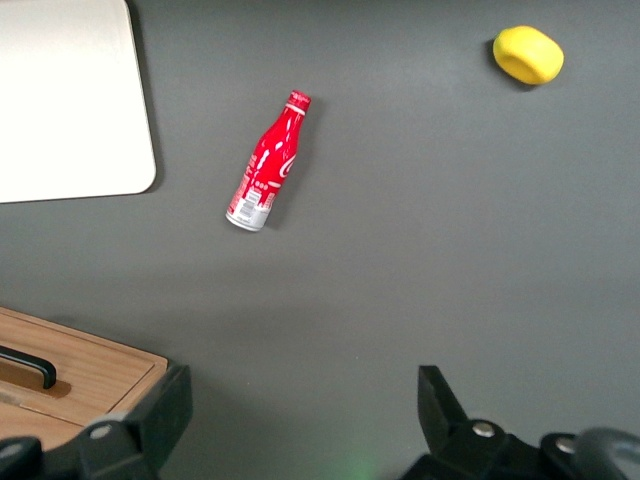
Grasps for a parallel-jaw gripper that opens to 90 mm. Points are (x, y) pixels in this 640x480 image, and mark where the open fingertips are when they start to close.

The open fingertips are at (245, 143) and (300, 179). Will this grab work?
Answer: Yes

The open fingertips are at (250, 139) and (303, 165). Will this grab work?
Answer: Yes

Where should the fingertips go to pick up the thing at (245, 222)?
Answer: [[249, 148], [297, 173]]

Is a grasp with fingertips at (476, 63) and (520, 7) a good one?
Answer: No

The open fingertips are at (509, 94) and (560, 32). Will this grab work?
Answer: Yes

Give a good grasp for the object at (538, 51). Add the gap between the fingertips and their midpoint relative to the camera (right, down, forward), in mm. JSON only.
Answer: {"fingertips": [[502, 89], [551, 24]], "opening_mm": 88, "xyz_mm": [243, -220, 460]}

